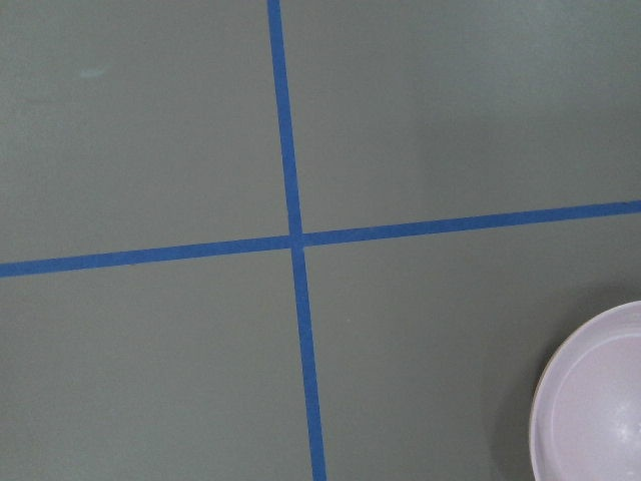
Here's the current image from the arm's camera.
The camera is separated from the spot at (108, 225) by 354 millimetres.
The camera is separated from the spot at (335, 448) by 352 millimetres.
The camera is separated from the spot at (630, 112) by 384 millimetres.
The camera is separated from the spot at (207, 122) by 364 millimetres.
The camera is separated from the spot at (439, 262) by 367 millimetres.
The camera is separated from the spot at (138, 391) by 347 millimetres.
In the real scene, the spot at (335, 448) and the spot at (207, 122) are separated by 269 millimetres, point to point.
